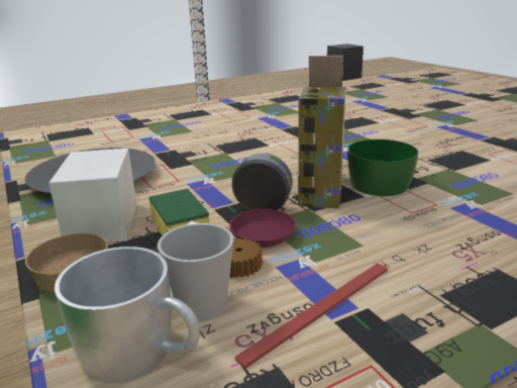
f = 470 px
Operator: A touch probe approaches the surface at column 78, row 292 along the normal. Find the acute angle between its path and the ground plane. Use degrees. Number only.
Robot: 2
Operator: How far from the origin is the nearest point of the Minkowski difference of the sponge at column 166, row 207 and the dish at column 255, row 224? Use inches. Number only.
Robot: 1.0
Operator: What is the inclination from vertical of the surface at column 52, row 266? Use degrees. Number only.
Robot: 90
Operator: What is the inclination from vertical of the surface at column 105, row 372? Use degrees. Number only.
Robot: 10
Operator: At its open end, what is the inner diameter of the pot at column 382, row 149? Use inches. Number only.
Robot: 4.2
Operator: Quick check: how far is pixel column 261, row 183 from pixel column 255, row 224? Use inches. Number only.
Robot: 2.3
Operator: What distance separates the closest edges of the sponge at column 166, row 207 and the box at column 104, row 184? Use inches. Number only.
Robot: 1.1
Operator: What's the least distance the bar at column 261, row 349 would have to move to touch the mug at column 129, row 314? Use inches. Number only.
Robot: 1.6
